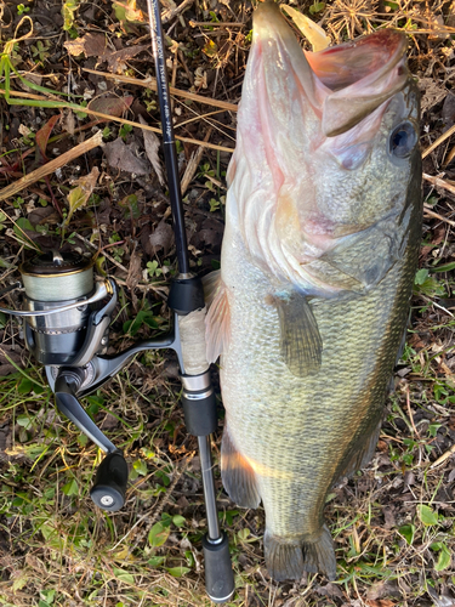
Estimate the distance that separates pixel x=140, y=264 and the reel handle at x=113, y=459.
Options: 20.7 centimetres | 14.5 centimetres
14.5 centimetres
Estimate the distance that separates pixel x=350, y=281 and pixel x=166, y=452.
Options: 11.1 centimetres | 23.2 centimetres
23.2 centimetres
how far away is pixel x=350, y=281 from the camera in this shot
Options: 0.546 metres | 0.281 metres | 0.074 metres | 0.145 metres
0.281 metres
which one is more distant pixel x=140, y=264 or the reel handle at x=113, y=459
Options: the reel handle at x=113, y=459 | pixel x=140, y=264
pixel x=140, y=264
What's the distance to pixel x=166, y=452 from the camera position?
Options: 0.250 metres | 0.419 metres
0.419 metres
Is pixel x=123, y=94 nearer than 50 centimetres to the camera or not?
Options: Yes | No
Yes
